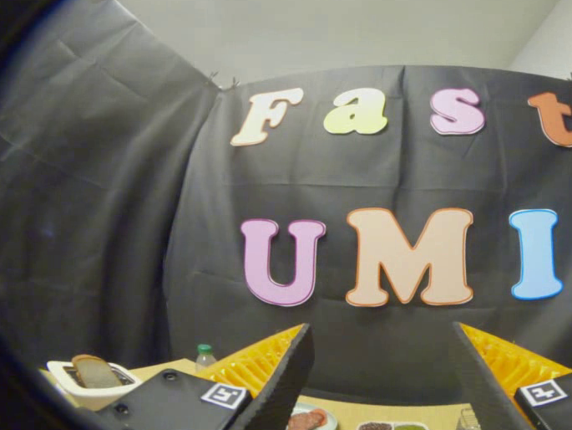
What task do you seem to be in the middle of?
Handling food on a table
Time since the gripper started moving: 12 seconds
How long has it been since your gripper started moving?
It has been 12 seconds since my gripper started moving.
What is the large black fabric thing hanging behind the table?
Curtain
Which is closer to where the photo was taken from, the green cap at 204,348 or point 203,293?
green cap at 204,348
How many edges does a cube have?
Twelve edges
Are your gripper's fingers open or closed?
Your question is about my gripper, and its fingers are open.
